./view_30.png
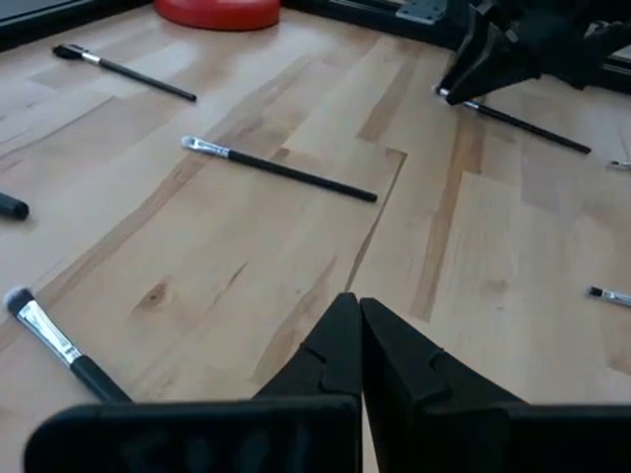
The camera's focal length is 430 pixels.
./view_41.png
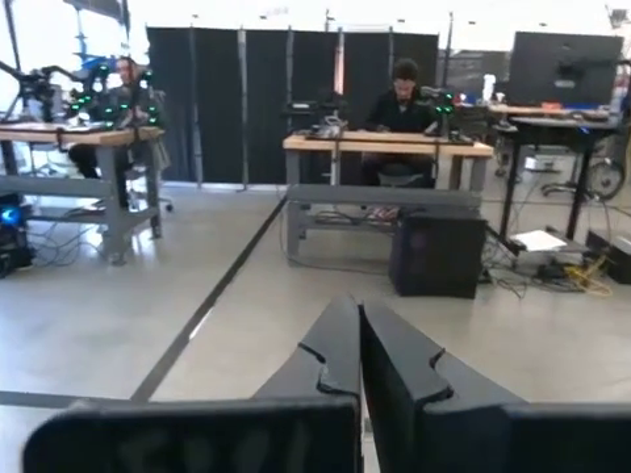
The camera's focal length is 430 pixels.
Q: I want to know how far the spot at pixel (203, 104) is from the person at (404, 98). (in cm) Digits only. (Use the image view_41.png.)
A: 236.8
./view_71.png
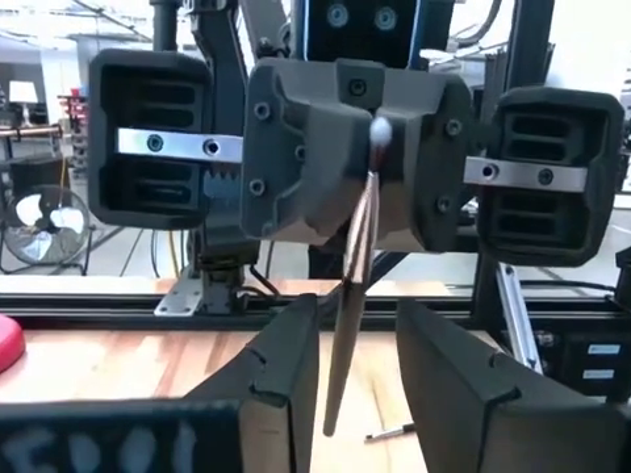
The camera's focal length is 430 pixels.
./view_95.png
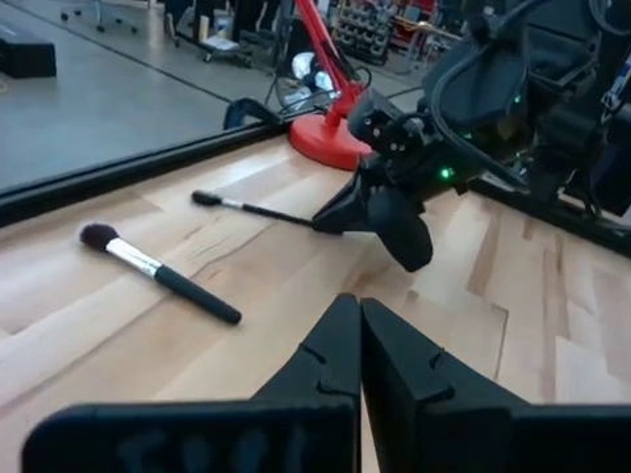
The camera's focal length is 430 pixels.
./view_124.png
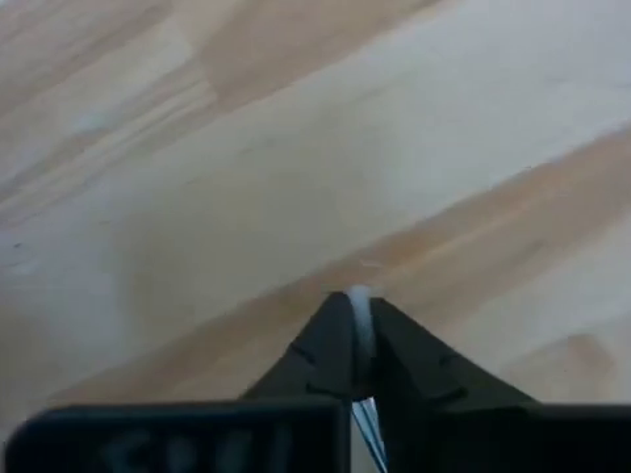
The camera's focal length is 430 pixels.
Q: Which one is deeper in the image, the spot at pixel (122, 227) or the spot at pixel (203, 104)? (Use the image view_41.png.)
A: spot at pixel (203, 104)
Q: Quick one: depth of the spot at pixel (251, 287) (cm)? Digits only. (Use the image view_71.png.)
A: 59.3
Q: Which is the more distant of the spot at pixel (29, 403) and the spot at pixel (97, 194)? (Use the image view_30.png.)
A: spot at pixel (97, 194)
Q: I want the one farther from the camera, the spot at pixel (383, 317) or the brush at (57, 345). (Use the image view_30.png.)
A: brush at (57, 345)
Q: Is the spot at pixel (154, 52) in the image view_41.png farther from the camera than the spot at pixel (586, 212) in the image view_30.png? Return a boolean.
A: True
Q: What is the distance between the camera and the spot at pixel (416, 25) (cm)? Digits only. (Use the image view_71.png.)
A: 16.3
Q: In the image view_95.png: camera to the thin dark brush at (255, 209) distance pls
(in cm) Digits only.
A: 42.3
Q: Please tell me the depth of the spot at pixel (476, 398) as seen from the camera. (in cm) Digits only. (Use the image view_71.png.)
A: 6.2
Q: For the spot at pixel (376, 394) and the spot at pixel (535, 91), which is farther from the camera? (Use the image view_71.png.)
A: spot at pixel (376, 394)
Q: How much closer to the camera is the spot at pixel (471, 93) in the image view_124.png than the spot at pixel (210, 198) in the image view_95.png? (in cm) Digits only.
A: 31.3
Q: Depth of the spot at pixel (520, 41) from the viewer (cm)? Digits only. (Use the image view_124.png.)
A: 9.7
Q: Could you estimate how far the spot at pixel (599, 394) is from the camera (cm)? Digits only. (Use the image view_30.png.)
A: 19.1
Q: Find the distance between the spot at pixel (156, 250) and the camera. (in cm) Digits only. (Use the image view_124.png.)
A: 10.6
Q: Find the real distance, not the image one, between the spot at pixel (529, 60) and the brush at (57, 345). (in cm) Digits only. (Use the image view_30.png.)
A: 38.7
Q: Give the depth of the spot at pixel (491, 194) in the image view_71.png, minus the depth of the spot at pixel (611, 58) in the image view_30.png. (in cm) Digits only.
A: -34.9
